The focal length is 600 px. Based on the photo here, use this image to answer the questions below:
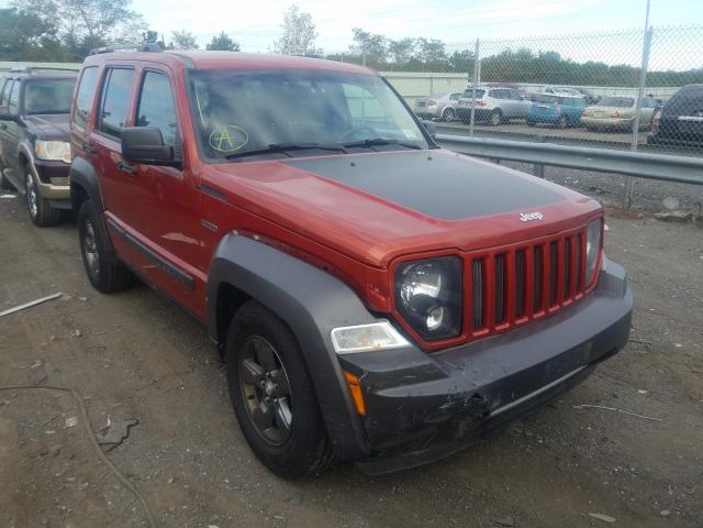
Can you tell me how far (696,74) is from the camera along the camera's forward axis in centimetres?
793

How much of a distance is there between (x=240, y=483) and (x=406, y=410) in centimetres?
107

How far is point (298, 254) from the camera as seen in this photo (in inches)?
101

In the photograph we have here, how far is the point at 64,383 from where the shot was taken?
12.2 feet

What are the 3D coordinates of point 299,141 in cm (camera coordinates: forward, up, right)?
(353, 72, -30)

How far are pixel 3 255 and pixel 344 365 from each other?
559cm

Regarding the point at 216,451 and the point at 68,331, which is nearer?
the point at 216,451

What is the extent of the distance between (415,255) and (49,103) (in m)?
7.65

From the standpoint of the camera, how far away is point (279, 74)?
3.76 meters

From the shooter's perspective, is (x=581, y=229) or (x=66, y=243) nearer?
(x=581, y=229)

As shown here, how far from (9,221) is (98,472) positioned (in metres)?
6.17

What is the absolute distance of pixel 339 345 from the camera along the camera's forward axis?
224 cm

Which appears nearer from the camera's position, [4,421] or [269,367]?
[269,367]

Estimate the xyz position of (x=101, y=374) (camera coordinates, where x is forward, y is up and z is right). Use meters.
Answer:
(3.84, -0.70, -1.59)

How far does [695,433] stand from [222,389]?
8.61ft

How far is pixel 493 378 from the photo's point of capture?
7.54 ft

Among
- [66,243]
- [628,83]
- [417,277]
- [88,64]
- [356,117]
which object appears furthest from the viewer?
[628,83]

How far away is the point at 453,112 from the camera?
46.6 ft

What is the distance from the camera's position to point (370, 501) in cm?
270

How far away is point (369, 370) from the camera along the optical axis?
219cm

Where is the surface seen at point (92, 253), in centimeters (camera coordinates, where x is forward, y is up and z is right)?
(524, 9, -224)

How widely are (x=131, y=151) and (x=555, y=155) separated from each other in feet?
19.6

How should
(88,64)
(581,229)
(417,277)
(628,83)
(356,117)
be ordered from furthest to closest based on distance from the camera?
(628,83), (88,64), (356,117), (581,229), (417,277)
